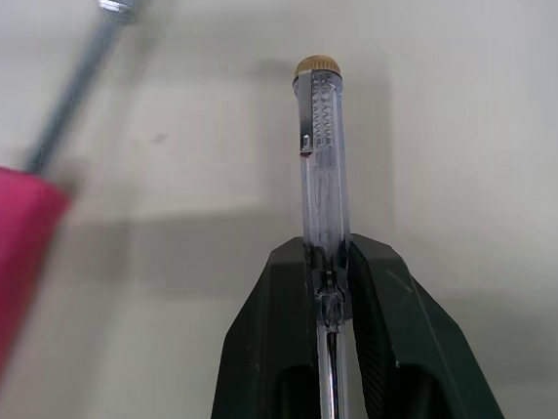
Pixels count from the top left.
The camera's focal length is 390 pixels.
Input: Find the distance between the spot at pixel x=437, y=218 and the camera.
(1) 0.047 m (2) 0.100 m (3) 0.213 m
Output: (2)
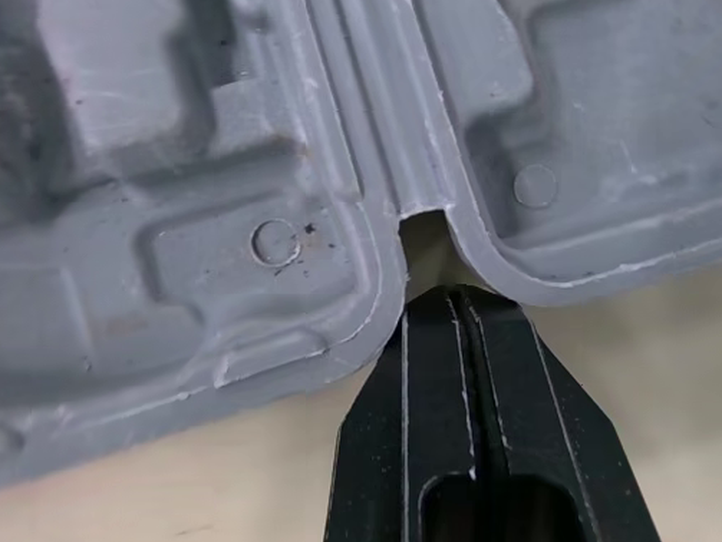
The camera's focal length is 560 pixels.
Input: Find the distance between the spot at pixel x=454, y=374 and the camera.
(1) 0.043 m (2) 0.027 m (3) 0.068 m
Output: (3)
